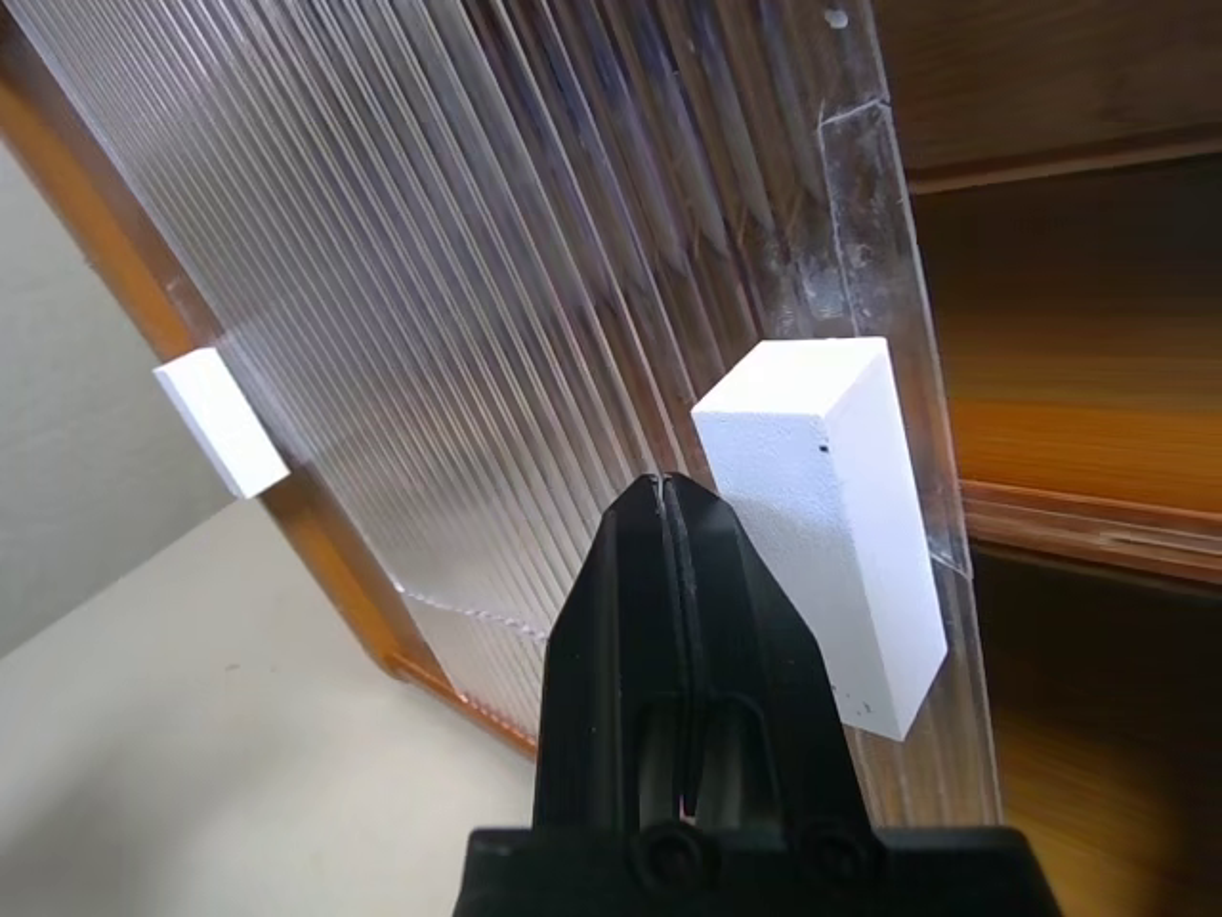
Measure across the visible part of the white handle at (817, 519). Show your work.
Actual span ≈ 5.8 cm
Edge pixels: (782, 341), (859, 728)
Span in the image = √((859 − 782)² + (728 − 341)²) = 395 px
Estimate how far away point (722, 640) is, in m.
0.075
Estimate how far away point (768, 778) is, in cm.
6.5
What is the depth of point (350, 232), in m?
0.178
